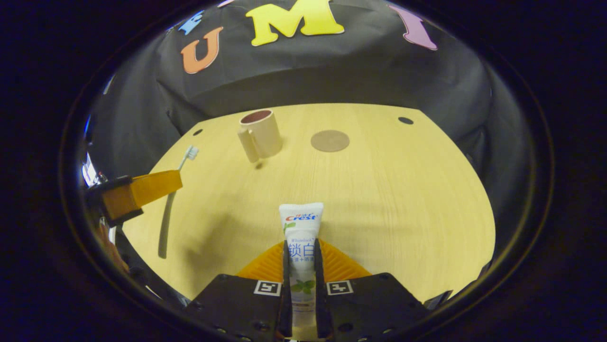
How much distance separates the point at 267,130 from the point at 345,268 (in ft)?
0.939

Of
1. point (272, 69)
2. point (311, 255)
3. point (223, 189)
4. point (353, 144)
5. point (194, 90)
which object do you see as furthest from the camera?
point (194, 90)

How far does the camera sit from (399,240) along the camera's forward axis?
0.168 m

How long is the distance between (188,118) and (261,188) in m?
0.825

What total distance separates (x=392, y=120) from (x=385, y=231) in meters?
0.391

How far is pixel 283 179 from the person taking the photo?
27.9 cm

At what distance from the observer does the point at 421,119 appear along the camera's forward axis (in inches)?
15.55

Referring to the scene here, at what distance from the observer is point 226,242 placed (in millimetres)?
197

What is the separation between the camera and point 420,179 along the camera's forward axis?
0.234 meters

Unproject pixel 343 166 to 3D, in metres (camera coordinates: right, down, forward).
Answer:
(0.073, -0.020, 0.283)

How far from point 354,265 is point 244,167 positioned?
0.296 metres

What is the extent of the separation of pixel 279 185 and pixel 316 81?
0.451m

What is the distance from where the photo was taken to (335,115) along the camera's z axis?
439 millimetres

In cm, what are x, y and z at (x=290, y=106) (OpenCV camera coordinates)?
(-5.4, -30.6, 54.0)

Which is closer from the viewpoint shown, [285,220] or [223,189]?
[285,220]

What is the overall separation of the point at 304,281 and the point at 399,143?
0.371m

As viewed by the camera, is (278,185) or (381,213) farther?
(278,185)

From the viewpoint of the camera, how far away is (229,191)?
0.272m

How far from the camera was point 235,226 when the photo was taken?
0.218 meters

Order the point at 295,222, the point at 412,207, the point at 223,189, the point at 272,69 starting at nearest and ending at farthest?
the point at 295,222
the point at 412,207
the point at 223,189
the point at 272,69

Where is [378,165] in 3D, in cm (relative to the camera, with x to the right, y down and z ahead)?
(14.5, -2.2, 27.2)

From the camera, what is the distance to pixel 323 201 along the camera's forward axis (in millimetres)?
235

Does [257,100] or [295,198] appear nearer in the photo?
[295,198]
